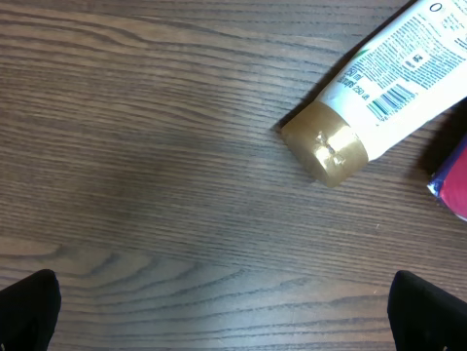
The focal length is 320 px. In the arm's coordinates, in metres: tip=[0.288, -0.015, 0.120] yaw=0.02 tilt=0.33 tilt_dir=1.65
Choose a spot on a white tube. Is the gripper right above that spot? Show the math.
White tube: pixel (452, 42)
Going straight down, the gripper lands at: (221, 200)
Gap right in the image ≈ 0.126 m
Gap up in the image ≈ 0.097 m
Image right, in the arm's axes = (cos(yaw), sin(yaw)) = (cos(0.02), sin(0.02)) = (1.000, 0.020)
Image up, in the arm's axes = (-sin(yaw), cos(yaw)) = (-0.020, 1.000)
Move = gap right * image right + gap up * image up = 0.126 * (1.000, 0.020) + 0.097 * (-0.020, 1.000) = (0.124, 0.100) m
Goal = tip + move = (0.288, -0.015) + (0.124, 0.100) = (0.412, 0.085) m
Length of the move = sqrt(0.124^2 + 0.100^2) = 0.159 m
Lined up (within 0.02 m)? 0.159 >= 0.02, so no
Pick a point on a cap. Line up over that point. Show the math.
Cap: pixel (325, 144)
Going straight down, the gripper lands at: (221, 200)
Gap right in the image ≈ 0.056 m
Gap up in the image ≈ 0.041 m
Image right, in the arm's axes = (cos(yaw), sin(yaw)) = (cos(0.02), sin(0.02)) = (1.000, 0.020)
Image up, in the arm's axes = (-sin(yaw), cos(yaw)) = (-0.020, 1.000)
Move = gap right * image right + gap up * image up = 0.056 * (1.000, 0.020) + 0.041 * (-0.020, 1.000) = (0.055, 0.042) m
Goal = tip + move = (0.288, -0.015) + (0.055, 0.042) = (0.343, 0.027) m
Length of the move = sqrt(0.055^2 + 0.042^2) = 0.069 m
Lined up already (within 0.02 m)? 0.069 >= 0.02, so no
